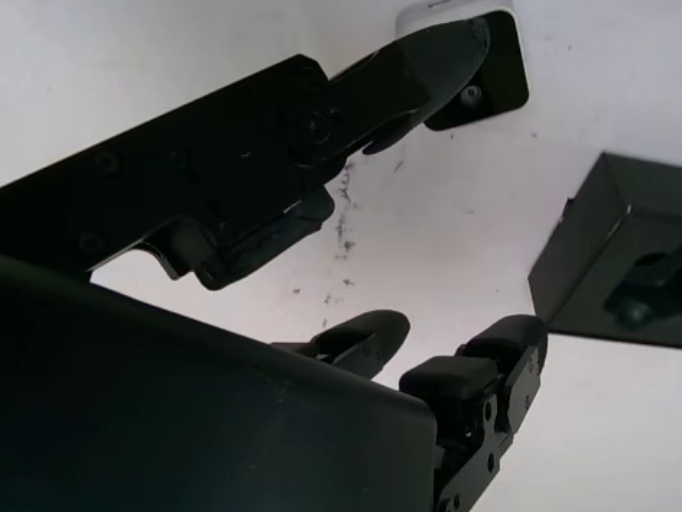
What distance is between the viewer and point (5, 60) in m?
0.232

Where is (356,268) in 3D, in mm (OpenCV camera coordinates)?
(9, 7, 313)

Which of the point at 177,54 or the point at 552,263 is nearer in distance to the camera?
the point at 177,54

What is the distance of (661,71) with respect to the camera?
21.0 centimetres

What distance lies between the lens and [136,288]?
337mm

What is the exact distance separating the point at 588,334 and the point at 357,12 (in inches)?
7.43

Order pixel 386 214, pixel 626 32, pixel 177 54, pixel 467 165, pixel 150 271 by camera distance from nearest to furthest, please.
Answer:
pixel 626 32 < pixel 177 54 < pixel 467 165 < pixel 386 214 < pixel 150 271

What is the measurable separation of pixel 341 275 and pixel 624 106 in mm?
166

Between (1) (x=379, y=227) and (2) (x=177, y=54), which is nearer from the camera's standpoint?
(2) (x=177, y=54)

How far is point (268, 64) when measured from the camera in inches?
8.77

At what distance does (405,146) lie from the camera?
24.8 cm

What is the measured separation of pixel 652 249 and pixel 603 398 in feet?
0.710

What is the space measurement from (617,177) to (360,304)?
0.164 metres

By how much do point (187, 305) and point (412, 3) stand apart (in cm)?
22.2

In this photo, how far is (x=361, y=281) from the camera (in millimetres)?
322

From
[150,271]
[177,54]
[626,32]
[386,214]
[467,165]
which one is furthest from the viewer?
[150,271]

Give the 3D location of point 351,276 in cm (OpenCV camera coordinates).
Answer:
(0.7, 1.2, 31.9)

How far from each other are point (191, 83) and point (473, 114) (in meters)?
0.112

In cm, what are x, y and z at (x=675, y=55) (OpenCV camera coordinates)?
(12.7, -7.6, 20.4)

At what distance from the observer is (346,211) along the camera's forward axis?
0.922 ft

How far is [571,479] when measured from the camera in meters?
0.526

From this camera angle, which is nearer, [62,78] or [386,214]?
[62,78]

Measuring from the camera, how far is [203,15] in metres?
0.210
